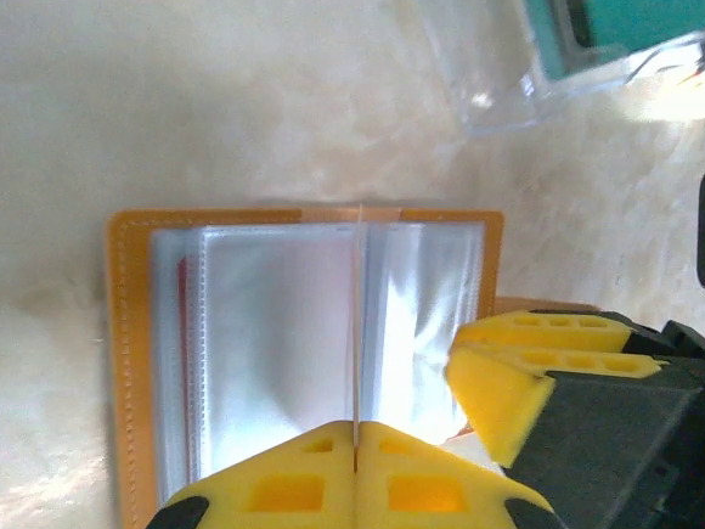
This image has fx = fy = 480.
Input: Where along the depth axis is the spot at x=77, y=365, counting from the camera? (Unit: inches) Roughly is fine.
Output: 5 in
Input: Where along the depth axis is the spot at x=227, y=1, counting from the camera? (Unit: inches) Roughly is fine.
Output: 5 in
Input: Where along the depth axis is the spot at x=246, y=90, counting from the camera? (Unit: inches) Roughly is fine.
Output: 5 in
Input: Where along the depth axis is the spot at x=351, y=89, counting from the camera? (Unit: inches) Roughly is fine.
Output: 6 in
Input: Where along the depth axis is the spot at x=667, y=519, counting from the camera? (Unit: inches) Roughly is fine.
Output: 5 in
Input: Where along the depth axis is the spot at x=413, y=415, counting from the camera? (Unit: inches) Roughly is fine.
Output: 8 in
